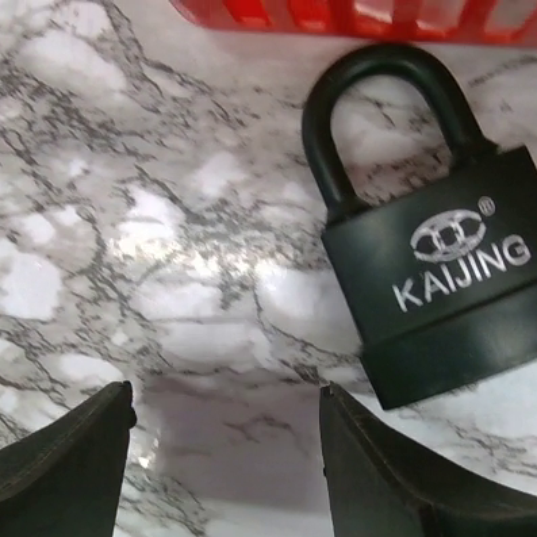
### To pick up the black Kajung padlock, how wide is it across?
A: 52 millimeters
B: 90 millimeters
A

### Estimate the camera's range to the black Kajung padlock.
A: 63 millimeters
B: 121 millimeters
C: 444 millimeters
D: 232 millimeters
B

### From the image, estimate how long the black Kajung padlock really is.
A: 176 millimeters
B: 89 millimeters
B

